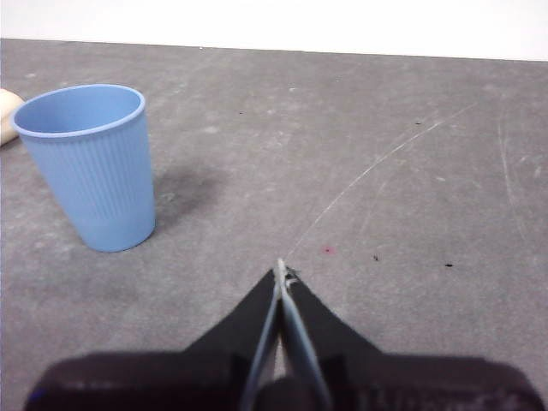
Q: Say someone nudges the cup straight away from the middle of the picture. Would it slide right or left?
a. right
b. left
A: b. left
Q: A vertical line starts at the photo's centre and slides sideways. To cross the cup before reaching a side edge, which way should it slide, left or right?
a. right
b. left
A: b. left
